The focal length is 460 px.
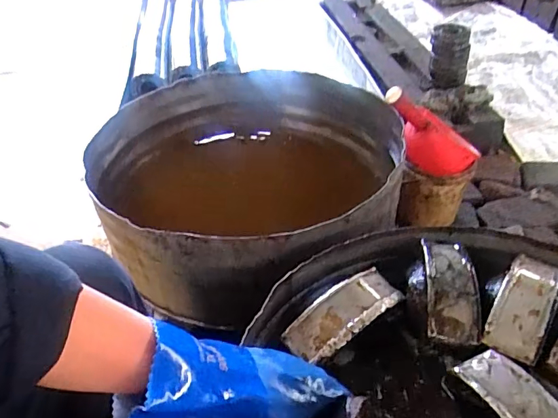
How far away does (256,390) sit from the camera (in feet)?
1.27

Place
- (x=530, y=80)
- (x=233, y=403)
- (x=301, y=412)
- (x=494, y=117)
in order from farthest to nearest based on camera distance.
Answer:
(x=530, y=80)
(x=494, y=117)
(x=301, y=412)
(x=233, y=403)

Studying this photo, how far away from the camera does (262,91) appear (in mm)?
1002

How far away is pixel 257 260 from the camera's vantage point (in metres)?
0.64

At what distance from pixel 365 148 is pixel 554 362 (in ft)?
2.00

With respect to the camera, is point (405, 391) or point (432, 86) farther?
point (432, 86)

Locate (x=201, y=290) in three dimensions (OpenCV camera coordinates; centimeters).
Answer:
(-11.4, 12.0, 67.8)

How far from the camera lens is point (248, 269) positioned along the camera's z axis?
2.124ft

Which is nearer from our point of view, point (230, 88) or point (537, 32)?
point (230, 88)

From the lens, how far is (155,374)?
1.112 feet

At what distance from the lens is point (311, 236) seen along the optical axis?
0.64m

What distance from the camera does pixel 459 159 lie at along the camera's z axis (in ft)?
3.11

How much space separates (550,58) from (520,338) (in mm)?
1613

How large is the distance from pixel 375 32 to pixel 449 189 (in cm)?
113.8

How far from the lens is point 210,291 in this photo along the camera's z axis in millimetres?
677

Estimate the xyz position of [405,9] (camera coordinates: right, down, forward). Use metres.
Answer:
(0.582, -0.916, 2.103)

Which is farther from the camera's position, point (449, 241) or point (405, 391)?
point (449, 241)

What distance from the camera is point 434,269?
21.97 inches

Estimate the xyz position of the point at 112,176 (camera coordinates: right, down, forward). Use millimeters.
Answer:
(-364, -70, 1000)

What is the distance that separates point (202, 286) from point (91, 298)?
345 millimetres

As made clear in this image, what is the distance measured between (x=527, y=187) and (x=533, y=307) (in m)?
0.76

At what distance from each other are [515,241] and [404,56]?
46.38 inches

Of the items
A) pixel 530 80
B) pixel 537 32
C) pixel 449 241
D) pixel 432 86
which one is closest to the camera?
pixel 449 241
